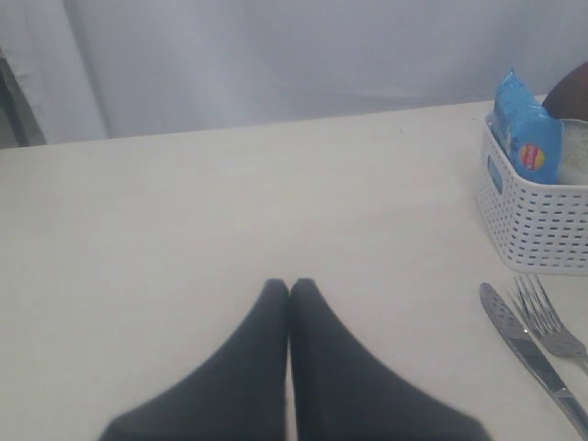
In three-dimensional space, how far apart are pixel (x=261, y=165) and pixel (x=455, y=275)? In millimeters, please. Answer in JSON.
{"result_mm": 279}
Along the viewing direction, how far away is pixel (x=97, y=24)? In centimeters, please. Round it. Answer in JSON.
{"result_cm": 67}
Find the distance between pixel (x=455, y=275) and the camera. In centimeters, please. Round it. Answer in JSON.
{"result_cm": 39}
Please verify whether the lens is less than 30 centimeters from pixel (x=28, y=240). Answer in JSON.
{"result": false}
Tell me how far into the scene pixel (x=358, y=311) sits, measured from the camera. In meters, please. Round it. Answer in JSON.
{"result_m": 0.36}
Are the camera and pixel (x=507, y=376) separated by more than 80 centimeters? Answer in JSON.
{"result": false}
